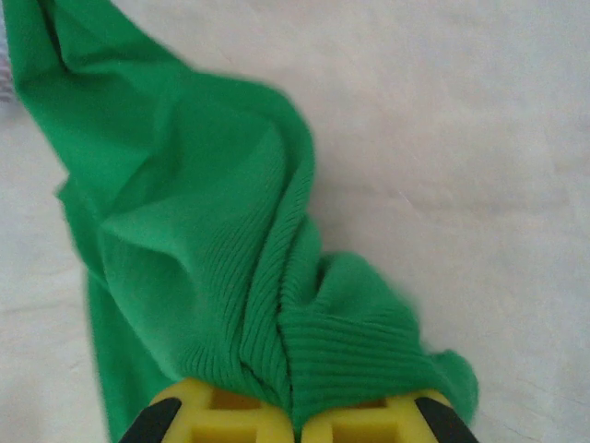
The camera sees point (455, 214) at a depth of 9 in.
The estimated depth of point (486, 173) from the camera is 9 in.
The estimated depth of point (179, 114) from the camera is 9 in.
